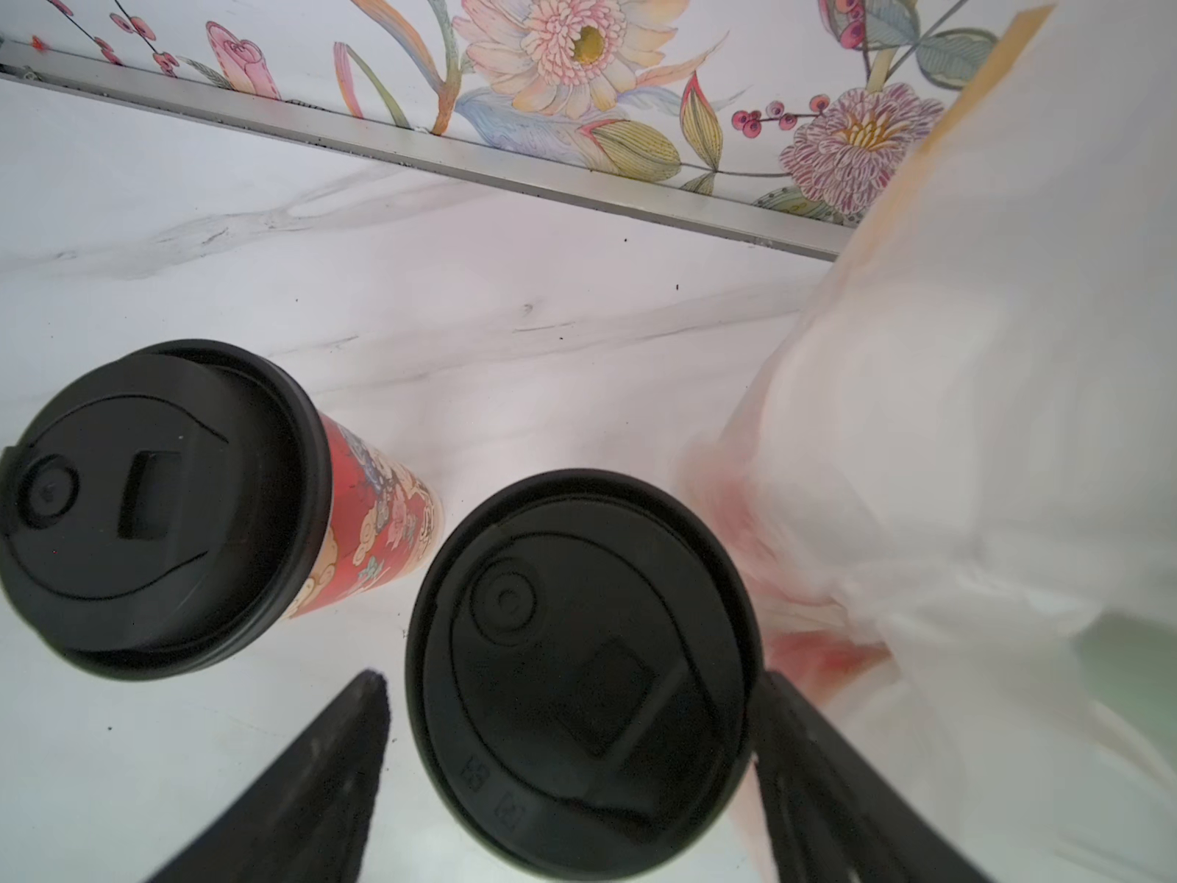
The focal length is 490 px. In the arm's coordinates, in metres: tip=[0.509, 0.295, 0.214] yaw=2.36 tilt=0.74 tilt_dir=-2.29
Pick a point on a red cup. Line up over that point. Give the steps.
Red cup: at (579, 672)
Spot straight below the gripper: (572, 688)
Gap right in the picture ≈ 0.001 m
Gap up in the picture ≈ 0.004 m
Picture right, in the arm's axes = (cos(yaw), sin(yaw)) = (cos(2.36), sin(2.36)) = (-0.710, 0.704)
Picture up, in the arm's axes = (-sin(yaw), cos(yaw)) = (-0.704, -0.710)
Move = gap right × picture right + gap up × picture up = 0.001 × (-0.710, 0.704) + 0.004 × (-0.704, -0.710) = (-0.004, -0.002) m
Goal = tip + move = (0.509, 0.295) + (-0.004, -0.002) = (0.505, 0.293) m
Distance to move = √((-0.004)² + (-0.002)²) = 0.004 m
Already lined up (within 0.02 m)? 0.004 < 0.02, so yes
